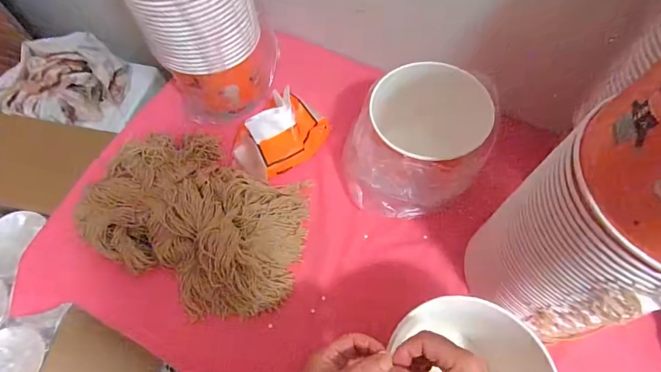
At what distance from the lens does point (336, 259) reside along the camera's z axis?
55.7 centimetres

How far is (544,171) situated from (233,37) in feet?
1.40

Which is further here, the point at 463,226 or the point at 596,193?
the point at 463,226

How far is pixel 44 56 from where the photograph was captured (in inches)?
35.43

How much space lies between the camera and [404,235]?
22.41 inches

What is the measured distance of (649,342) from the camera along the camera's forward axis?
1.612 feet

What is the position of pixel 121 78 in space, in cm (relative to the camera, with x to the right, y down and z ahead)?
(-56.2, -29.0, 101.9)

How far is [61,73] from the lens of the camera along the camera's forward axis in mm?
918

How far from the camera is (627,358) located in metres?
0.48

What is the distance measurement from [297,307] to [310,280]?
40mm

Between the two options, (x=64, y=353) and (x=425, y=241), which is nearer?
(x=425, y=241)

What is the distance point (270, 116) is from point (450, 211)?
30.0 centimetres

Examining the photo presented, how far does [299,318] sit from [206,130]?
345mm

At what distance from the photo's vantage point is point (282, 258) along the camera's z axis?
0.55 m

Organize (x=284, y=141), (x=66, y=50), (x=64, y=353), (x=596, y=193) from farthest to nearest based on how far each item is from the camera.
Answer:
(x=66, y=50)
(x=64, y=353)
(x=284, y=141)
(x=596, y=193)

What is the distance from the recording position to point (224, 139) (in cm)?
63.8

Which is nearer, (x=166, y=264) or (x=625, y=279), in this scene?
(x=625, y=279)

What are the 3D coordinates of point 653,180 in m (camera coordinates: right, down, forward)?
(0.201, -0.003, 0.236)

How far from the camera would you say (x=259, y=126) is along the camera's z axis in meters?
0.57

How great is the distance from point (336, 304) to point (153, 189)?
11.76 inches

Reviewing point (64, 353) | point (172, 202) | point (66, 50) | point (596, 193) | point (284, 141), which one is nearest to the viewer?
point (596, 193)

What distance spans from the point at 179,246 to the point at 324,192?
22.2 cm

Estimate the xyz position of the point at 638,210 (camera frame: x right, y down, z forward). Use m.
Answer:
(0.205, 0.016, 0.252)
